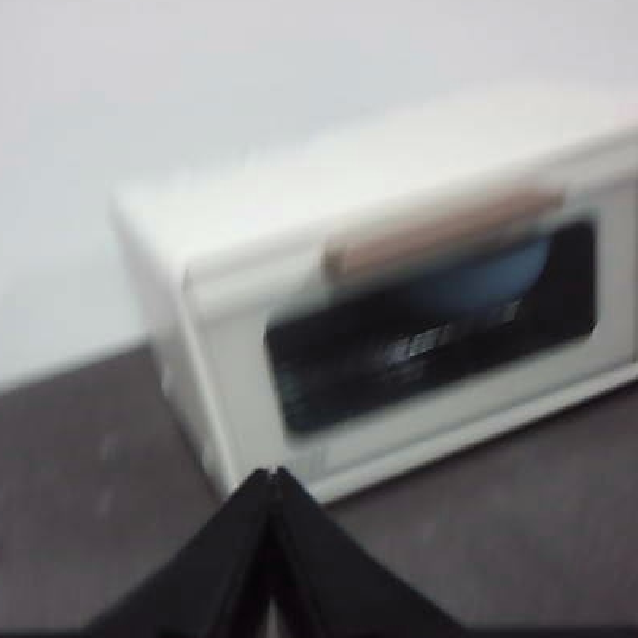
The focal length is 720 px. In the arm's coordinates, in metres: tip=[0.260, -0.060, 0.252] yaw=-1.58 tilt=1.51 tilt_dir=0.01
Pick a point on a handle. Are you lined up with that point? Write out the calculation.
Handle: pixel (347, 258)
Spot straight below the gripper: below the image
Gap right in the image: about 0.031 m
Gap up in the image: about 0.255 m
Image right, in the arm's axes = (cos(yaw), sin(yaw)) = (cos(-1.58), sin(-1.58)) = (-0.009, -1.000)
Image up, in the arm's axes = (-sin(yaw), cos(yaw)) = (1.000, -0.009)
Move = gap right * image right + gap up * image up = 0.031 * (-0.009, -1.000) + 0.255 * (1.000, -0.009) = (0.255, -0.033) m
Goal = tip + move = (0.260, -0.060) + (0.255, -0.033) = (0.515, -0.093) m
Distance to move = sqrt(0.255^2 + (-0.033)^2) = 0.257 m
Lined up (within 0.02 m)? 0.257 >= 0.02, so no
